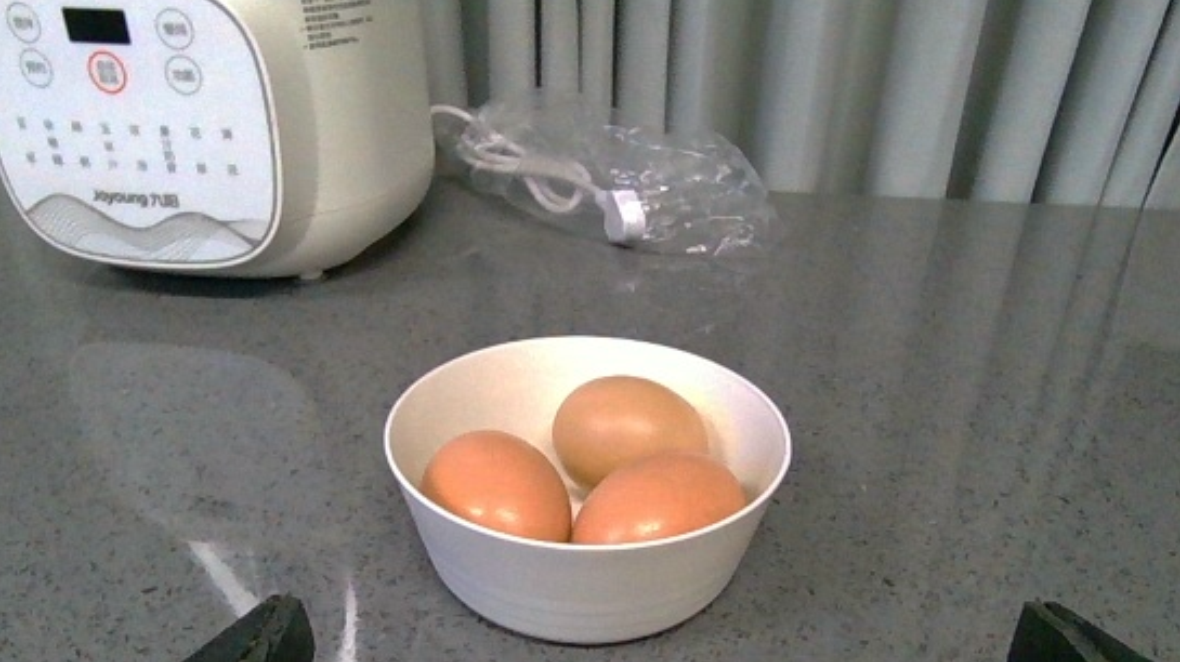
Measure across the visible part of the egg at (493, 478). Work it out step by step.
Physical size ≈ 4.4 cm
Edge pixels: (433, 454), (570, 509)
Apparent size = √((570 - 433)² + (509 - 454)²) = 148 px
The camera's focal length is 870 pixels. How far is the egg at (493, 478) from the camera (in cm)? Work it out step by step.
Depth = focal length · physical size / apparent size = 870 · 4.4 / 148 = 25.9 cm
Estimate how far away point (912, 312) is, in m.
0.455
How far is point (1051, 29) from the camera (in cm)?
57.8
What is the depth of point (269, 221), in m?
0.411
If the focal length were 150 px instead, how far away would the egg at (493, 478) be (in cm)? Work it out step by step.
Depth = focal length · physical size / apparent size = 150 · 4.4 / 148 = 4.5 cm
